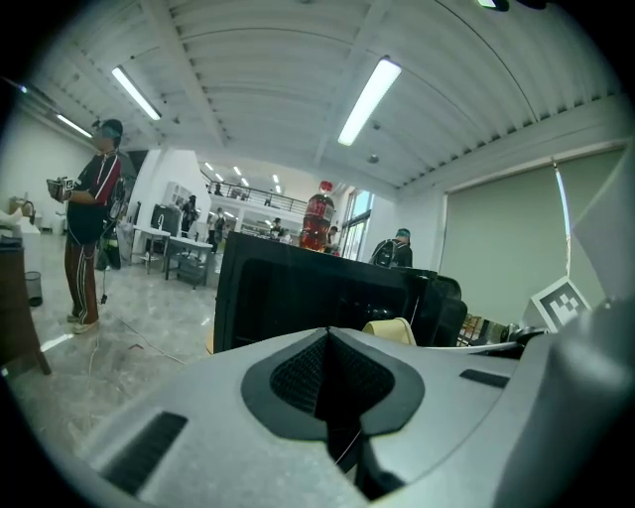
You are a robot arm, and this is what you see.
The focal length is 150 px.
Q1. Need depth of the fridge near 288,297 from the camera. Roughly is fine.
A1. Looks like 0.24 m.

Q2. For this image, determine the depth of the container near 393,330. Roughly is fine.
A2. About 0.16 m.

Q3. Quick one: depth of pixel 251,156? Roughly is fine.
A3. It's roughly 2.35 m from the lens.

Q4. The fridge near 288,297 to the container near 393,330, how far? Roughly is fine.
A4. Best guess: 0.16 m.

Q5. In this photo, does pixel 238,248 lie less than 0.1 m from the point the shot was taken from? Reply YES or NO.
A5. NO

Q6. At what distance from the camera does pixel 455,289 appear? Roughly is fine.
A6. The camera is 0.79 m from pixel 455,289.

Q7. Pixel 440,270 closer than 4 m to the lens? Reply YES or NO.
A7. YES

